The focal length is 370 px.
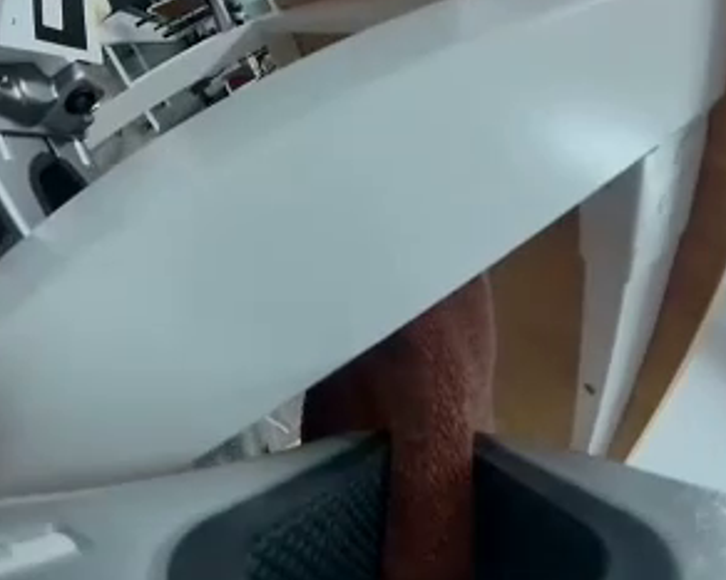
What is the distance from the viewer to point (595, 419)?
24.0 centimetres

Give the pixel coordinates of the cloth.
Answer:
[426, 392]

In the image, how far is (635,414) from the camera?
0.27 m

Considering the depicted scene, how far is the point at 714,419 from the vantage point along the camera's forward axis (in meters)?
2.10

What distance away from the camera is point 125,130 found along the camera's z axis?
1716 millimetres

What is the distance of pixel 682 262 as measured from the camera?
0.14 metres

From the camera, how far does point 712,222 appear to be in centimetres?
11.5

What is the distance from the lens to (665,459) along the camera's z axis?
85.43 inches

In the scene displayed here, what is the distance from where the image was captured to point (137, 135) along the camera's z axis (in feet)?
6.20
